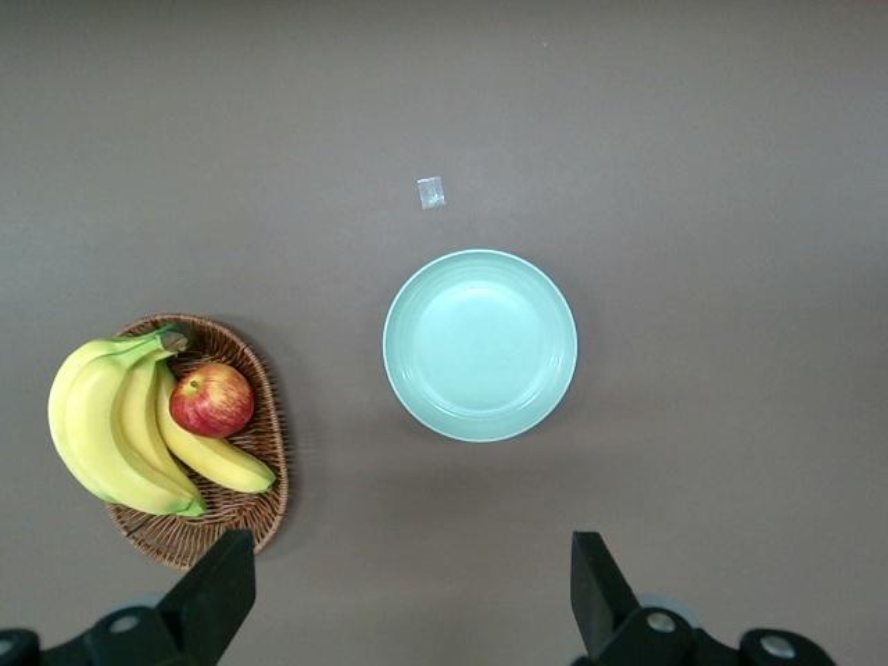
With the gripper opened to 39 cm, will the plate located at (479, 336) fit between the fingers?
yes

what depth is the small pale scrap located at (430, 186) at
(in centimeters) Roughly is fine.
56 cm

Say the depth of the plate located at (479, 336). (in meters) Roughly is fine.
0.57 m

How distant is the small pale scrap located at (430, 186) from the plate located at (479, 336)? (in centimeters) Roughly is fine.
16 cm

